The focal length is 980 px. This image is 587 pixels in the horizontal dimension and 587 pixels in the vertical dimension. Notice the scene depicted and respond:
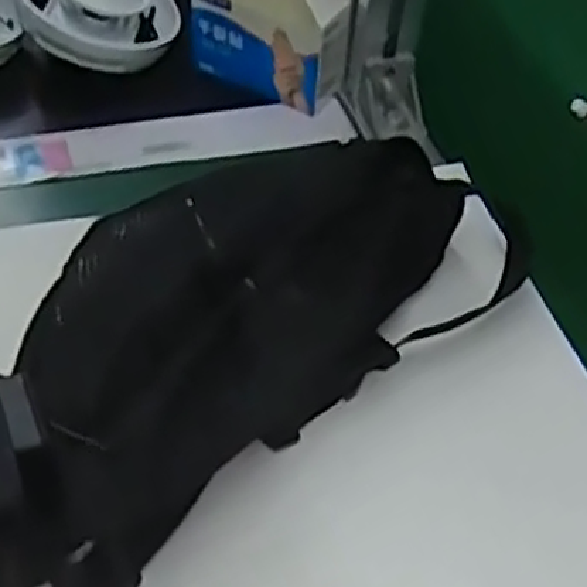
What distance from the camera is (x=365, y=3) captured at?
589mm

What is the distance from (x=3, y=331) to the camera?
553mm

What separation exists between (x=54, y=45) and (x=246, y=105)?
0.412 ft

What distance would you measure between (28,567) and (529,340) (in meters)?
0.252

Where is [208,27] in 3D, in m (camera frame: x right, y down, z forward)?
(-0.054, -0.169, 0.620)

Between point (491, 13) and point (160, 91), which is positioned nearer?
point (160, 91)

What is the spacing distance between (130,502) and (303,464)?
9.2cm

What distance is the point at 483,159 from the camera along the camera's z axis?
1192mm

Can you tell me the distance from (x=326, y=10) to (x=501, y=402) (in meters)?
0.270

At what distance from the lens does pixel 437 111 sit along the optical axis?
1.169m

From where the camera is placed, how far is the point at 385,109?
2.050ft

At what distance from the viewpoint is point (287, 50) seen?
0.597 meters

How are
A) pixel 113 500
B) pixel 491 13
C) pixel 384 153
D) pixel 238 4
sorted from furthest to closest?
pixel 491 13
pixel 238 4
pixel 384 153
pixel 113 500

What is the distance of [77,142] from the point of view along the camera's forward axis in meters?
0.601

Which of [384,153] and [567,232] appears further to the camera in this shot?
[567,232]

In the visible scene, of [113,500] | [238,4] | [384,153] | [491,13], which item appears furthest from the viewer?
[491,13]

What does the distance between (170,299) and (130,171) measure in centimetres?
15.6

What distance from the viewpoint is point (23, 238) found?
1.784 ft

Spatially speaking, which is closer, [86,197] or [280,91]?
[86,197]

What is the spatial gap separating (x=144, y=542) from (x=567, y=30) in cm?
90.2

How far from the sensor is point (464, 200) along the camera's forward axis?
51.8cm

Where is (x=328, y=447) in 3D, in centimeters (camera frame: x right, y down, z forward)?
(1.7, 7.2, 45.6)

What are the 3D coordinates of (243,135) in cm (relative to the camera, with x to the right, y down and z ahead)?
(-3.1, -10.0, 61.4)
